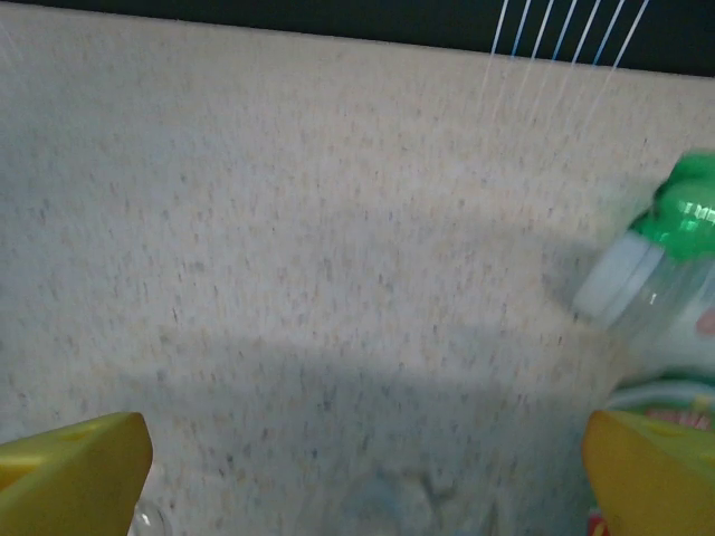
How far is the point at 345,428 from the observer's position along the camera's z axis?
179 mm

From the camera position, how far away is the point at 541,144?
1.012 ft

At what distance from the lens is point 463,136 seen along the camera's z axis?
311 millimetres

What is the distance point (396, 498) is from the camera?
163mm

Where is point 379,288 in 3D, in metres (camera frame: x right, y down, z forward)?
(0.010, 0.008, 0.225)

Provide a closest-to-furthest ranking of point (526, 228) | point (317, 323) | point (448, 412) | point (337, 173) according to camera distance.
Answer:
point (448, 412) < point (317, 323) < point (526, 228) < point (337, 173)

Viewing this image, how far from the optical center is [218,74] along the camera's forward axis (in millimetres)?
355

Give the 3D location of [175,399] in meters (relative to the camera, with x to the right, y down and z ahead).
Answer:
(-0.078, 0.054, 0.184)

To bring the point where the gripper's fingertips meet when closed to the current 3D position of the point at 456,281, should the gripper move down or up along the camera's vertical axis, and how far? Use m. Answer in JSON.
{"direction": "up", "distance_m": 0.030}

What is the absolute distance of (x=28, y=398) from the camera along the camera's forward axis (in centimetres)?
18.2

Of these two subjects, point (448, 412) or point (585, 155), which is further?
point (585, 155)

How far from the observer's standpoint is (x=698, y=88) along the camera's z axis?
366 mm

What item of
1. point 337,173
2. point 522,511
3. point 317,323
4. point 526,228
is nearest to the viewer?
point 522,511

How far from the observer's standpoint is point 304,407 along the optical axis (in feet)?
0.604

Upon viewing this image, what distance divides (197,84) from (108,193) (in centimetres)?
13.2

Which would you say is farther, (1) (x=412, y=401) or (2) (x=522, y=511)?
(1) (x=412, y=401)

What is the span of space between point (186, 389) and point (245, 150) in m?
0.169

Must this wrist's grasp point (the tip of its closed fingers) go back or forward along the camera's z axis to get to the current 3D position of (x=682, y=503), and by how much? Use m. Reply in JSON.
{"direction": "back", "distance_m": 0.026}

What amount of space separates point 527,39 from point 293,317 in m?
0.341

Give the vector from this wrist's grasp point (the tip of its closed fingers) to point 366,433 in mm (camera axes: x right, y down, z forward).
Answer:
(2, 31, 85)

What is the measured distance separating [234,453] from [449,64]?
0.350m

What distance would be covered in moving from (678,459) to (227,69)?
15.18 inches

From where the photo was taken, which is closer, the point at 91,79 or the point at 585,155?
the point at 585,155

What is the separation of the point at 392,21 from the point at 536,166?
8.06 inches

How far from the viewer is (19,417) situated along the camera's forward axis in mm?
177

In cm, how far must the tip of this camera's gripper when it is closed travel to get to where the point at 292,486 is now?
8.9

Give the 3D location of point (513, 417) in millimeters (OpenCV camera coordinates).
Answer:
(65, 61, 184)
